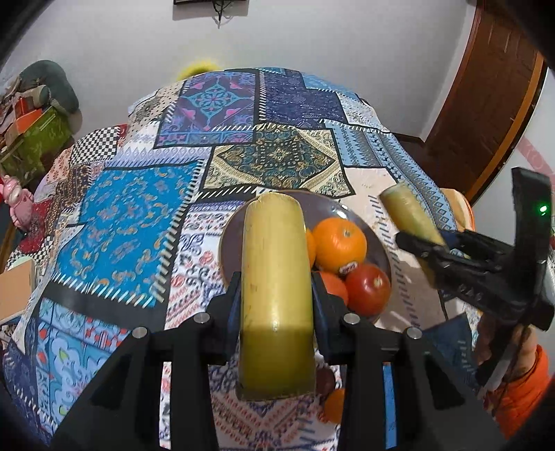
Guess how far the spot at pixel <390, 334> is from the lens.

6.9 centimetres

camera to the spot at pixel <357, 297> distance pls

17.6 centimetres

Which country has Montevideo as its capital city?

Uruguay

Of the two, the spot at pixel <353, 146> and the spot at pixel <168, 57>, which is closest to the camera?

the spot at pixel <353, 146>

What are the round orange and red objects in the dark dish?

They look like fruit

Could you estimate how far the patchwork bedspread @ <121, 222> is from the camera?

23.2 centimetres

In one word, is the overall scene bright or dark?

Bright

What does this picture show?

Black grippers are working over a patchwork-covered surface with a dark round dish of fruit-like items, and a yellow object is held in front of the camera.

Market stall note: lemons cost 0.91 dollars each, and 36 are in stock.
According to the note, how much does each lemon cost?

Each lemon costs 0.91 dollars.

